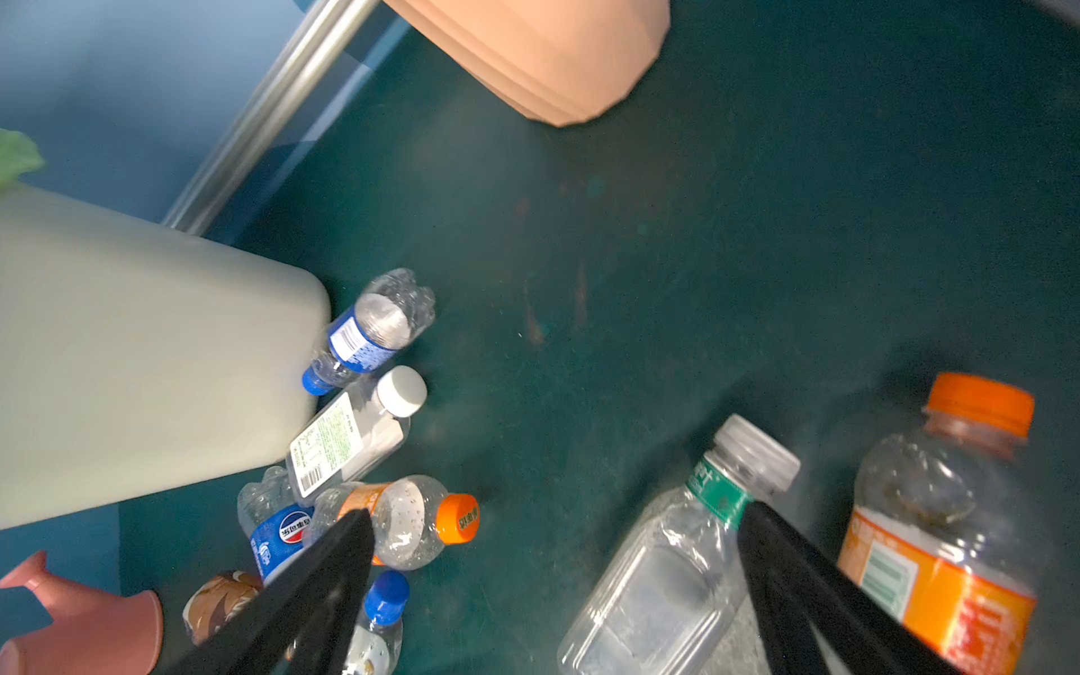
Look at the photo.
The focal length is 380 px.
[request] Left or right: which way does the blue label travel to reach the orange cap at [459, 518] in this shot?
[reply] right
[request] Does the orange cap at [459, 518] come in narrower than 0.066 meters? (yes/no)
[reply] yes
